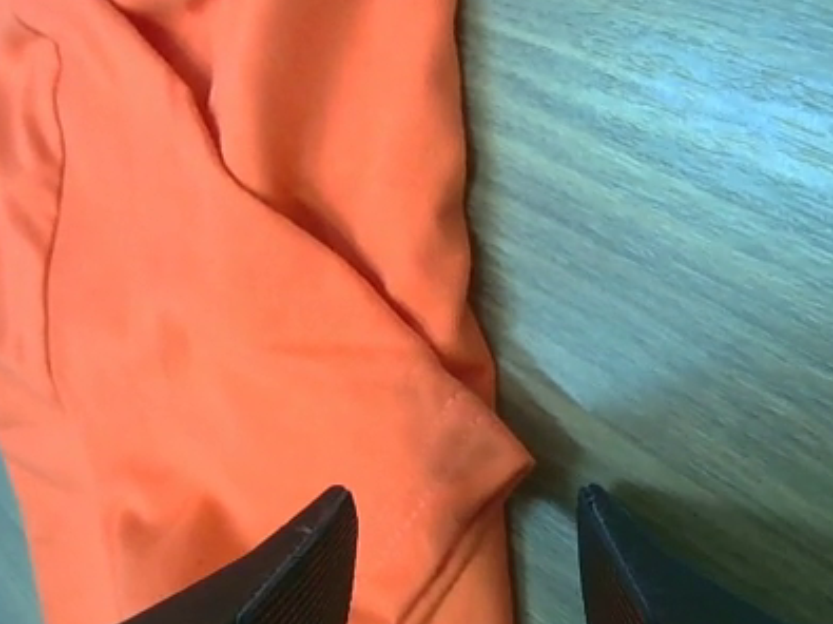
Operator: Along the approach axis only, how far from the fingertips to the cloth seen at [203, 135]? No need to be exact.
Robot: Around 76 mm
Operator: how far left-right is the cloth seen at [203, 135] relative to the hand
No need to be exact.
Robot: 56 mm to the left
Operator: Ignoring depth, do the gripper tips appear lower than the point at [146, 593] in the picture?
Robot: No
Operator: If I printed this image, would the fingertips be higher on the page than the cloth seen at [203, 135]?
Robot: No
